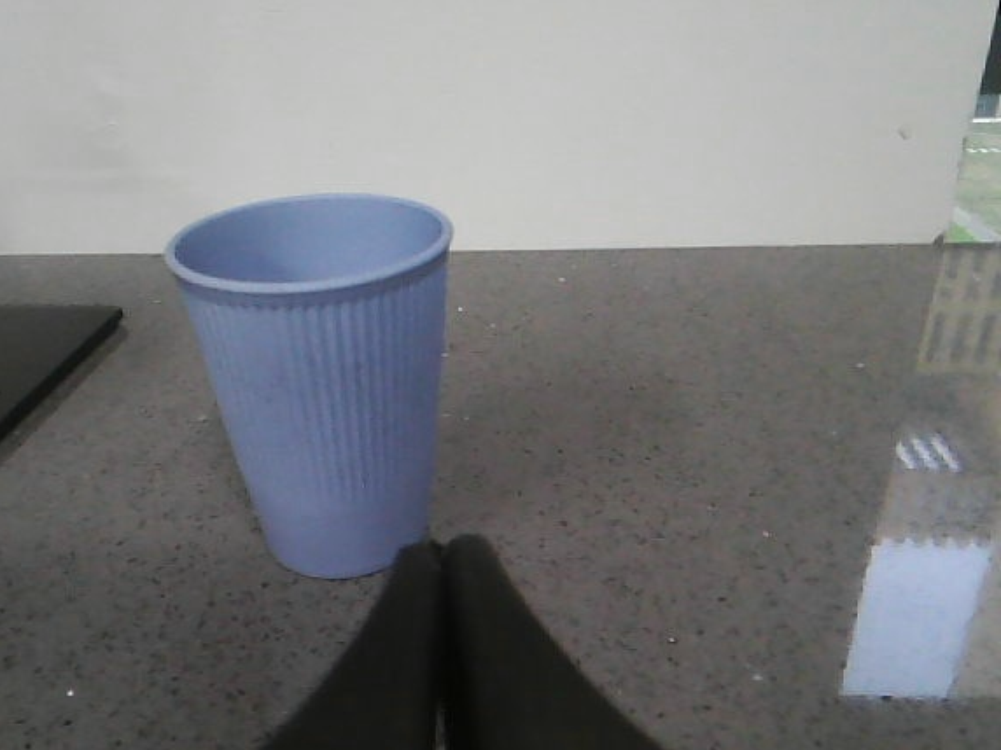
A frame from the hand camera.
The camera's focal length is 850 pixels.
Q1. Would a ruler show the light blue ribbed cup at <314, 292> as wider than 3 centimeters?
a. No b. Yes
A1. b. Yes

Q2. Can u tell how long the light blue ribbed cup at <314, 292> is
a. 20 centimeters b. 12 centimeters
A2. b. 12 centimeters

